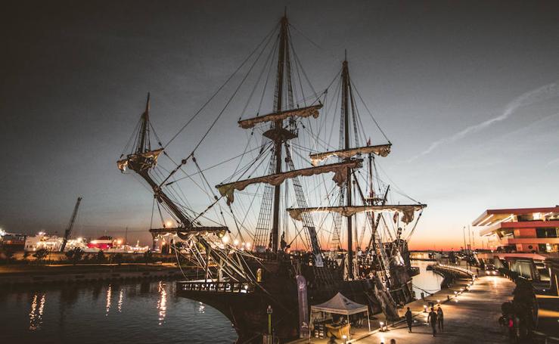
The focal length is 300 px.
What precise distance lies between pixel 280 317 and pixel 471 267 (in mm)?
74112

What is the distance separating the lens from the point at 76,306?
111ft

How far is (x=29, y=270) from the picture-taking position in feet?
157

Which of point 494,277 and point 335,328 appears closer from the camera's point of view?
point 335,328

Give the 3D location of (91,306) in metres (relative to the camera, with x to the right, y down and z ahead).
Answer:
(-21.71, 15.52, 34.41)

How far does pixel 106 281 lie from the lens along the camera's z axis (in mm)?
53469

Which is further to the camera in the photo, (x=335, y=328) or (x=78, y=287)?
(x=78, y=287)

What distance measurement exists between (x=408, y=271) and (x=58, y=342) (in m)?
43.4

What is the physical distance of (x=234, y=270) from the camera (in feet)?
61.0

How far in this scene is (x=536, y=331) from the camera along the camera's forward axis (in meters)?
14.4

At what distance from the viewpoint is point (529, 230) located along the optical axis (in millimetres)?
55625

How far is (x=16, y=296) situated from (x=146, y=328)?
854 inches

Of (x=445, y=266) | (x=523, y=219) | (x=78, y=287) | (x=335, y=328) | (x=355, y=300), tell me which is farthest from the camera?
(x=445, y=266)

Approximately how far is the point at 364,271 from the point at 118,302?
3061cm

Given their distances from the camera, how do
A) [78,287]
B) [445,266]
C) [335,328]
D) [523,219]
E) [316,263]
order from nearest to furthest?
1. [335,328]
2. [316,263]
3. [78,287]
4. [523,219]
5. [445,266]

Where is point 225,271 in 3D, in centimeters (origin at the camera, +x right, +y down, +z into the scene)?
(-335, 618, 1861)

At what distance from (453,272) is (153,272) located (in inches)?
2601

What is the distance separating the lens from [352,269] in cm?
3102

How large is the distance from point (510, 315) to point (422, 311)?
27.4ft

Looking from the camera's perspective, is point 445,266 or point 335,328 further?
point 445,266

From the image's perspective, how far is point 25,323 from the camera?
86.1 ft

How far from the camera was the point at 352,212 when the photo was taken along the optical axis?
32.0 metres

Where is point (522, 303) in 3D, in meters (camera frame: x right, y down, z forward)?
(11.05, 5.99, 13.59)
